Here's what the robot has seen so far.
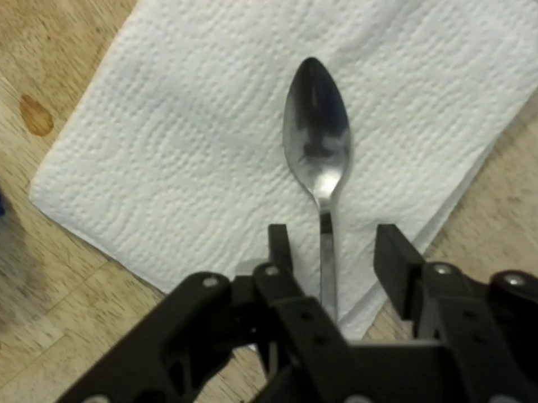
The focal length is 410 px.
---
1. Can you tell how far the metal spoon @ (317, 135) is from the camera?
approx. 159 mm
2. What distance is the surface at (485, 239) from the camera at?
approx. 177 mm
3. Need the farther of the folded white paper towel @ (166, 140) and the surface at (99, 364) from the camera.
the folded white paper towel @ (166, 140)
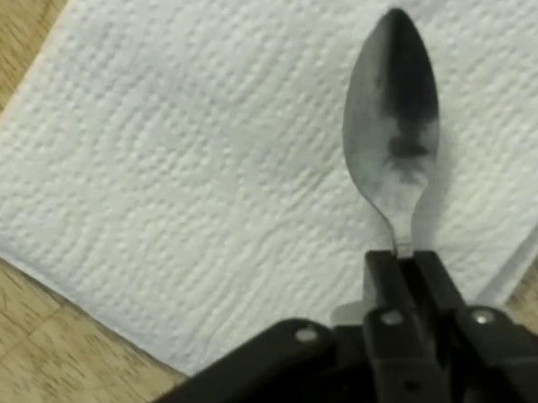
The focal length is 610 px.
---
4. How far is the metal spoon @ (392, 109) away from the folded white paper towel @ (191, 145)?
approx. 61 mm
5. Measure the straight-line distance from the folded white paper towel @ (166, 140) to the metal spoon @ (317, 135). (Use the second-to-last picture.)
approx. 62 mm
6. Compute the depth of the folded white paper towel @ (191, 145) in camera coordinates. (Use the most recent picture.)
approx. 180 mm
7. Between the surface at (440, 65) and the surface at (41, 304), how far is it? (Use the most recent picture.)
approx. 142 mm
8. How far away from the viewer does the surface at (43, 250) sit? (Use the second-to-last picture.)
approx. 184 mm
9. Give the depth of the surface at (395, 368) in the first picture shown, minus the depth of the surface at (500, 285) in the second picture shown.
-89 mm
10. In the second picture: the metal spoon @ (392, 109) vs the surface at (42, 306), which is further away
the surface at (42, 306)
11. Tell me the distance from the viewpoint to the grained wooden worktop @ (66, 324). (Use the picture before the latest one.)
approx. 190 mm
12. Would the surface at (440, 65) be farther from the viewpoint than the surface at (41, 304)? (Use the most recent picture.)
no
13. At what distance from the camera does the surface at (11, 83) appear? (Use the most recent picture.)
approx. 185 mm
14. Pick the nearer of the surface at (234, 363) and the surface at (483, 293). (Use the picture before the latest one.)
the surface at (483, 293)
